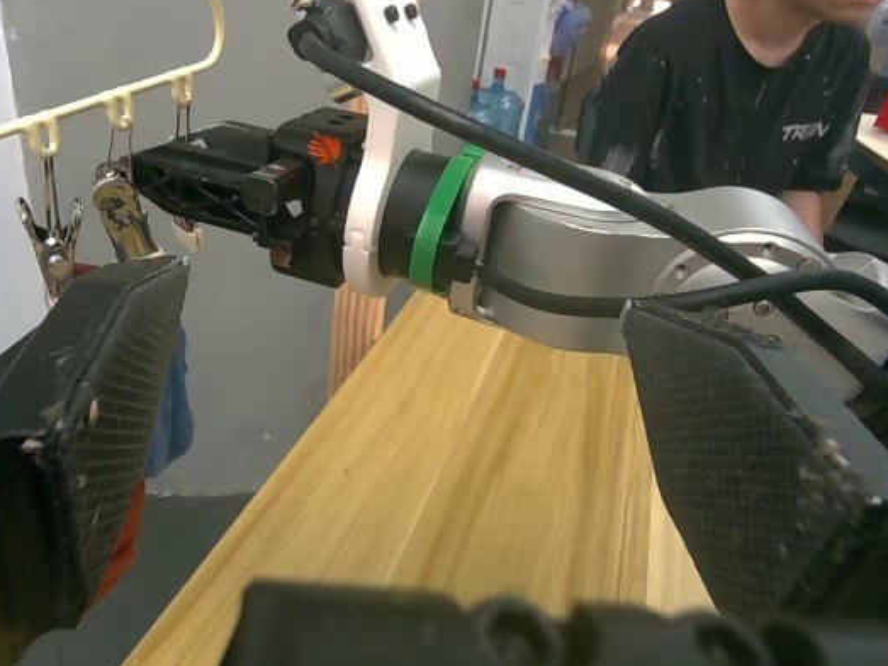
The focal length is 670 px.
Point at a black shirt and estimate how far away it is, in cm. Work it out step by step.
Location: (691, 116)
Edge pixels: (612, 71), (854, 133)
Span in pixels = sqrt((854 - 612)^2 + (133 - 71)^2) = 250 px
Actual span: about 38.5 cm
Distance from the camera = focal length * actual span / span in pixels = 670 * 38.5 / 250 = 103.2 cm
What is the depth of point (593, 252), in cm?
21.0
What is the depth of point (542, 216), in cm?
21.5
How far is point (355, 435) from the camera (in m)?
0.465
